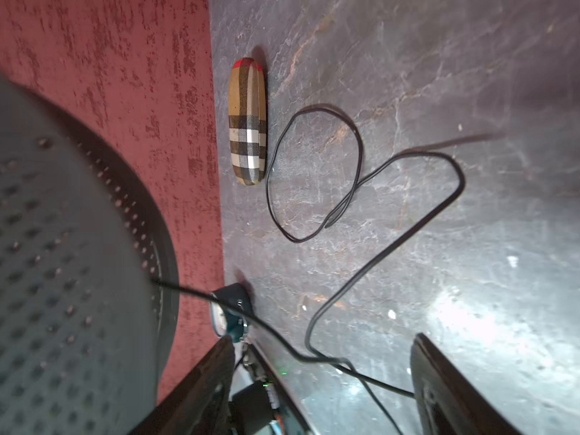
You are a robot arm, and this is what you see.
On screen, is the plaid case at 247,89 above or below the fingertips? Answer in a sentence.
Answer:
In the image, the plaid case at 247,89 is above the fingertips.
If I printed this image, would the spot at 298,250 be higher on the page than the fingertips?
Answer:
Yep.
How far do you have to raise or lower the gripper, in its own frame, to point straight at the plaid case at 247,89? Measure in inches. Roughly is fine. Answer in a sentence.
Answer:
For the arm to point straight at the plaid case at 247,89, its up/down shift in the end effector's frame is 3 in up.
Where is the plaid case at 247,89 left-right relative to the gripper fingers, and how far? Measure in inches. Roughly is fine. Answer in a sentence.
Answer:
Laterally, the plaid case at 247,89 lies away from the gripper tips by 4 in left.
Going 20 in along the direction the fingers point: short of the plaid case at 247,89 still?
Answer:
Nope
